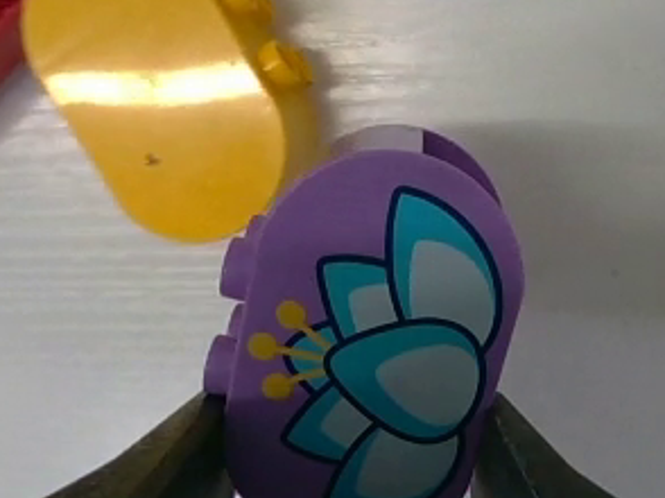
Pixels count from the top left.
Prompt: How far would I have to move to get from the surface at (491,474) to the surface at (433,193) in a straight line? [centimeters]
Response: Estimated: 4 cm.

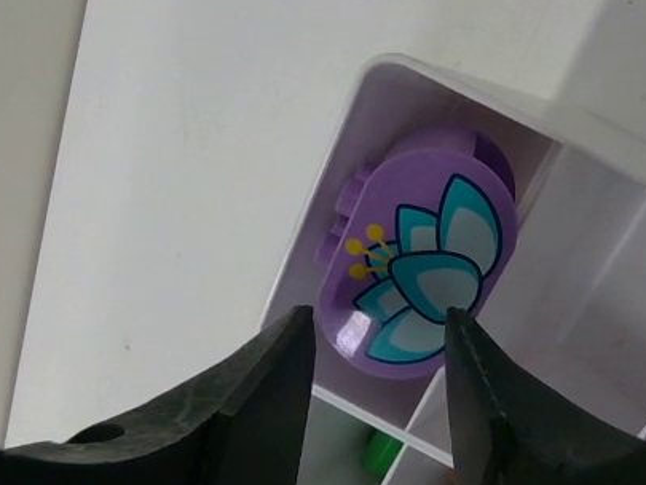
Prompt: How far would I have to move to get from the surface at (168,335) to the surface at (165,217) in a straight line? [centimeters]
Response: Estimated: 8 cm.

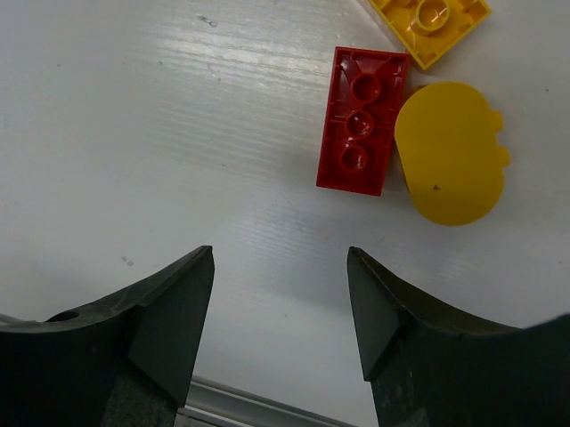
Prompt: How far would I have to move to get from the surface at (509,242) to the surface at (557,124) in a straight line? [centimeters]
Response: Estimated: 6 cm.

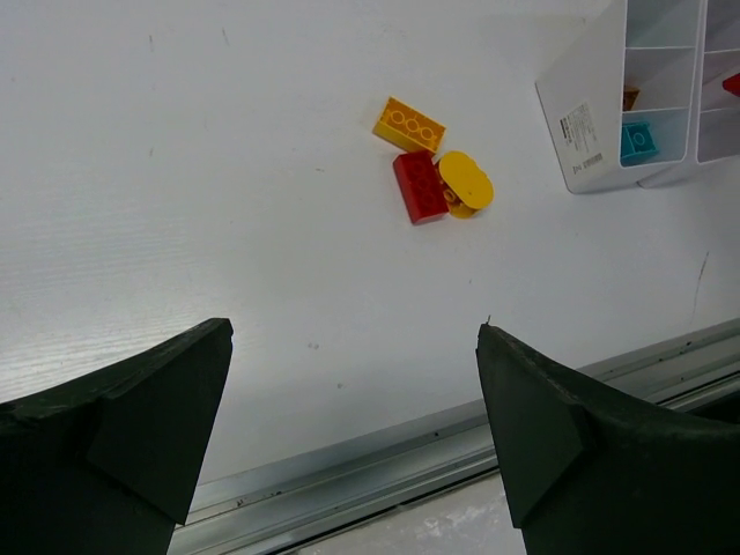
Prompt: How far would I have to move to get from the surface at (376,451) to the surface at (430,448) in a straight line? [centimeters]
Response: Estimated: 5 cm.

